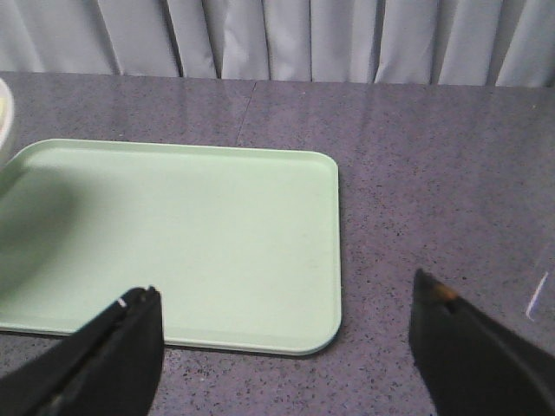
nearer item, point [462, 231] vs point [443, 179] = Point [462, 231]
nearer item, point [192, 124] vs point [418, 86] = Point [192, 124]
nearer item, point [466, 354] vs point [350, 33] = Point [466, 354]
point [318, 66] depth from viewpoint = 70.1 cm
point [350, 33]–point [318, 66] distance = 7.0 cm
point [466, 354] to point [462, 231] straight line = 36.0 cm
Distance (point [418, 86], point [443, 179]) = 26.2 cm
